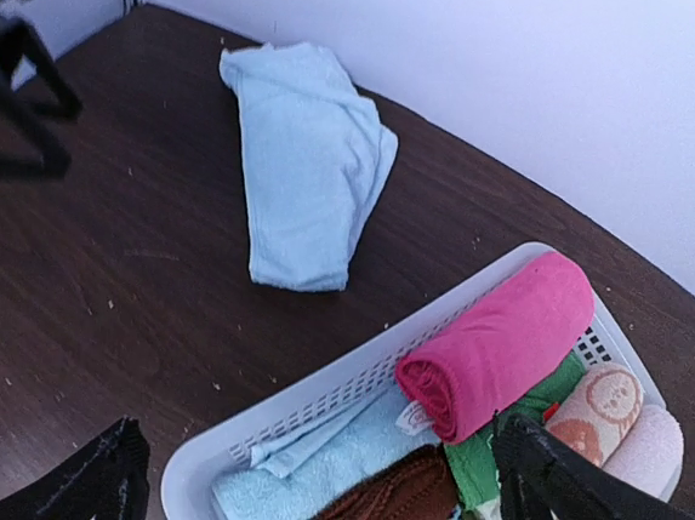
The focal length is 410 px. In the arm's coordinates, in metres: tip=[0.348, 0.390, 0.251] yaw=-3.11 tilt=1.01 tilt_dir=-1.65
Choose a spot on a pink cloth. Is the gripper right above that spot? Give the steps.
Pink cloth: pixel (513, 337)
Going straight down, the gripper lands at: (279, 459)
Error right in the picture ≈ 0.142 m
Error up in the picture ≈ 0.065 m
Picture right, in the arm's axes = (cos(yaw), sin(yaw)) = (cos(-3.11), sin(-3.11)) = (-1.000, -0.032)
Picture up, in the arm's axes = (-sin(yaw), cos(yaw)) = (0.032, -1.000)
Move = error right × picture right + error up × picture up = 0.142 × (-1.000, -0.032) + 0.065 × (0.032, -1.000) = (-0.140, -0.070) m
New position = tip + move = (0.348, 0.390) + (-0.140, -0.070) = (0.208, 0.320) m
Distance to move = √((-0.140)² + (-0.070)²) = 0.157 m
Lined up (within 0.02 m)? 0.157 ≥ 0.02, so no
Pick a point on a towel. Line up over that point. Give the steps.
Towel: pixel (319, 150)
Going straight down, the gripper lands at: (279, 459)
Error right in the picture ≈ 0.034 m
Error up in the picture ≈ 0.289 m
Picture right, in the arm's axes = (cos(yaw), sin(yaw)) = (cos(-3.11), sin(-3.11)) = (-1.000, -0.032)
Picture up, in the arm's axes = (-sin(yaw), cos(yaw)) = (0.032, -1.000)
Move = error right × picture right + error up × picture up = 0.034 × (-1.000, -0.032) + 0.289 × (0.032, -1.000) = (-0.025, -0.290) m
New position = tip + move = (0.348, 0.390) + (-0.025, -0.290) = (0.323, 0.100) m
Distance to move = √((-0.025)² + (-0.290)²) = 0.291 m
Lined up before the move (within 0.02 m)? 0.291 ≥ 0.02, so no
